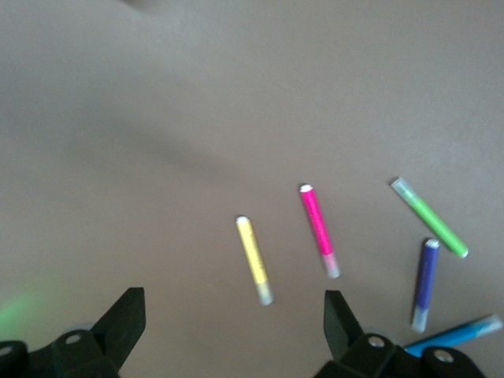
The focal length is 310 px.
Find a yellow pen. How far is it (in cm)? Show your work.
Position in the image: (254, 258)
Opposite edges: (241, 215), (268, 304)
Apparent size = sqrt((268 - 241)^2 + (304 - 215)^2) = 93 px
Actual size ≈ 13.5 cm
Distance = focal length * actual size / apparent size = 310 * 13.5 / 93 = 45.0 cm
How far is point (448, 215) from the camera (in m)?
0.380
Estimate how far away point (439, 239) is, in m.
0.388
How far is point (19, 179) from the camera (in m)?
0.441
